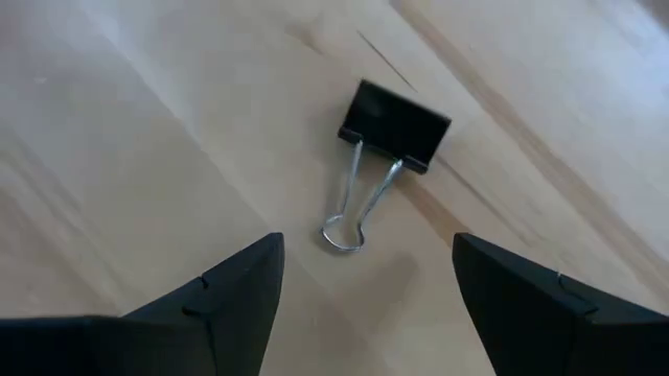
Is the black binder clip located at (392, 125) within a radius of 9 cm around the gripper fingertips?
Yep.

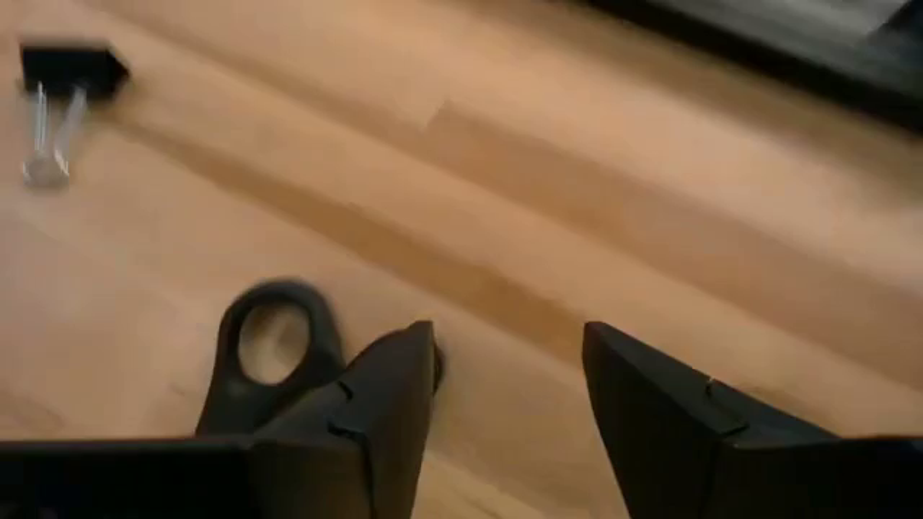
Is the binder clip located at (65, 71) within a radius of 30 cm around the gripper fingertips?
Yep.

